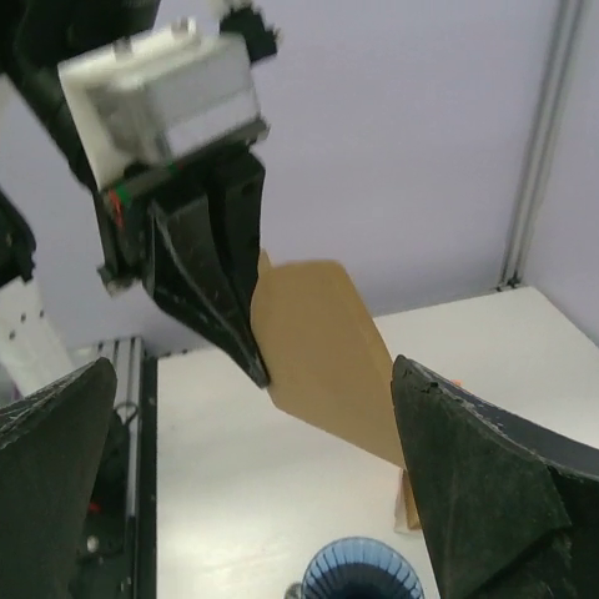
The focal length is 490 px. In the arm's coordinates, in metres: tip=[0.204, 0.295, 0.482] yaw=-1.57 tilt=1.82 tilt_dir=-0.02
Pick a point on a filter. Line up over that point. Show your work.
Filter: at (322, 357)
Going straight down, the gripper lands: below the picture
Gap right in the picture ≈ 0.025 m
Gap up in the picture ≈ 0.042 m
Picture right, in the arm's axes = (cos(yaw), sin(yaw)) = (cos(-1.57), sin(-1.57)) = (0.001, -1.000)
Picture up, in the arm's axes = (-sin(yaw), cos(yaw)) = (1.000, 0.001)
Move = gap right × picture right + gap up × picture up = 0.025 × (0.001, -1.000) + 0.042 × (1.000, 0.001) = (0.042, -0.025) m
New position = tip + move = (0.204, 0.295) + (0.042, -0.025) = (0.246, 0.270) m
Length of the move = √(0.042² + (-0.025)²) = 0.049 m
Lined up before the move (within 0.02 m)? 0.049 ≥ 0.02, so no
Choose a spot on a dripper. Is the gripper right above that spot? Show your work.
Dripper: at (360, 572)
Going straight down, the gripper lands: below the picture
Gap right in the picture ≈ 0.062 m
Gap up in the picture ≈ 0.096 m
Picture right, in the arm's axes = (cos(yaw), sin(yaw)) = (cos(-1.57), sin(-1.57)) = (0.001, -1.000)
Picture up, in the arm's axes = (-sin(yaw), cos(yaw)) = (1.000, 0.001)
Move = gap right × picture right + gap up × picture up = 0.062 × (0.001, -1.000) + 0.096 × (1.000, 0.001) = (0.096, -0.062) m
New position = tip + move = (0.204, 0.295) + (0.096, -0.062) = (0.300, 0.233) m
Length of the move = √(0.096² + (-0.062)²) = 0.114 m
Lined up (within 0.02 m)? 0.114 ≥ 0.02, so no
